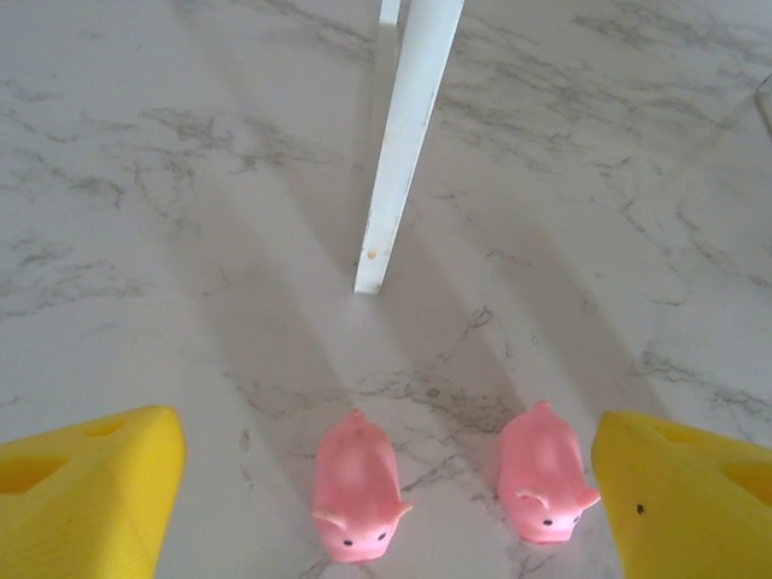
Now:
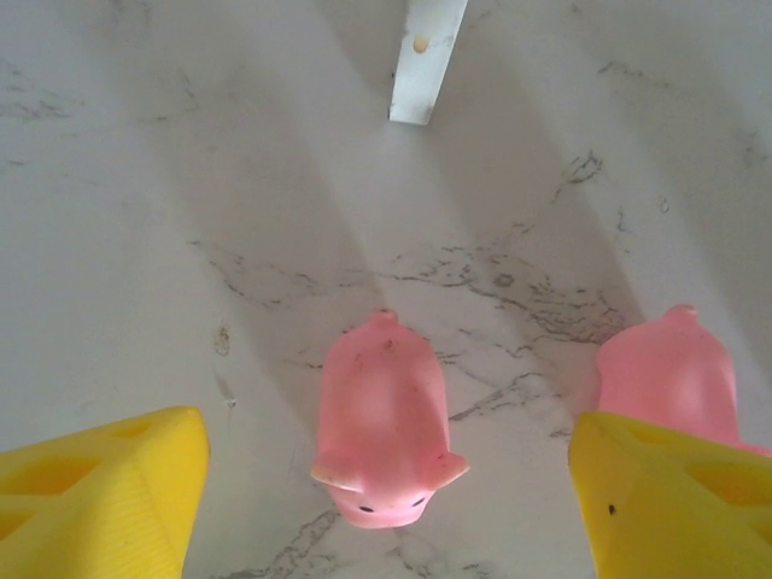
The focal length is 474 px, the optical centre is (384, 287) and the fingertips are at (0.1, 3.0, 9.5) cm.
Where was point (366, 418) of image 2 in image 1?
[346, 479]
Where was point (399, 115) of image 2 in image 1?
[360, 289]
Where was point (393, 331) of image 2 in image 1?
[362, 423]
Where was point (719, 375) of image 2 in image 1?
[567, 444]
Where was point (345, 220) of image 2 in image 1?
[327, 356]
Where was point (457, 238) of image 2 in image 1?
[401, 365]
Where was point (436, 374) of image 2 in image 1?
[390, 450]
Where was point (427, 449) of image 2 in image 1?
[386, 498]
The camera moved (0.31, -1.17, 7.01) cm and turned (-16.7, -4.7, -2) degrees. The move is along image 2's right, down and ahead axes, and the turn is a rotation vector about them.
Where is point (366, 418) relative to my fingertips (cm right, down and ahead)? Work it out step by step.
In image 1: (346, 479)
Lens distortion: small
Corrected for the turn = (346, 479) rotated by (16.7, 4.7, 2) degrees = (383, 330)
Parallax in y = 330 − 418 = -88 px
Pixels from centre = 330 − 287 = 43 px
Depth = (focal length × move down − pixels from centre × move ahead) ÷ parallax = (474 × (-1.17) − 43 × 7.01) ÷ (-88) = (-554.58 − 301.43) ÷ (-88) = -856.01 ÷ (-88) = 9.7 cm
Right of the camera = (x − centre x) × depth ÷ focal length = (366 − 384) × 9.7 ÷ 474 = -0.4 cm
Down from the camera = (y − centre y) × depth ÷ focal length = (418 − 287) × 9.7 ÷ 474 = 2.7 cm
From the fingertips = (right, down, depth) − fingertips = (-0.4, 2.7, 9.7) − (0.1, 3.0, 9.5) = (-0.5, -0.3, 0.2) cm
Between the fingers? yes
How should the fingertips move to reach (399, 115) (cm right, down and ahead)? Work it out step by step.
In image 1: (360, 289)
Lens distortion: small
Corrected for the turn = (360, 289) rotated by (16.7, 4.7, 2) degrees = (401, 147)
Parallax in y = 147 − 115 = 32 px
Pixels from centre = 147 − 287 = -140 px
Depth = (focal length × move down − pixels from centre × move ahead) ÷ parallax = (474 × (-1.17) − (-140) × 7.01) ÷ 32 = (-554.58 − (-981.4)) ÷ 32 = 426.82 ÷ 32 = 13.3 cm
Right of the camera = (x − centre x) × depth ÷ focal length = (399 − 384) × 13.3 ÷ 474 = 0.4 cm
Down from the camera = (y − centre y) × depth ÷ focal length = (115 − 287) × 13.3 ÷ 474 = -4.8 cm
From the fingertips = (right, down, depth) − fingertips = (0.4, -4.8, 13.3) − (0.1, 3.0, 9.5) = (0.3, -7.8, 3.8) cm
Between the fingers? no
